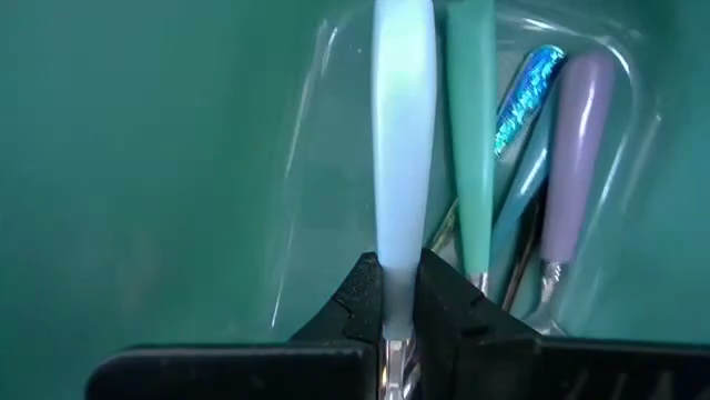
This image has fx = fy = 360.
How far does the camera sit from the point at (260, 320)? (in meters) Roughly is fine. about 0.18 m
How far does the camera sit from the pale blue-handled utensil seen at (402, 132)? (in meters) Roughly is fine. about 0.08 m
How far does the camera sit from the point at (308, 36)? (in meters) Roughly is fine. about 0.15 m
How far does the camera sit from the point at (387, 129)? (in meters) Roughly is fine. about 0.08 m
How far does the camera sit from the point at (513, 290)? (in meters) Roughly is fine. about 0.16 m
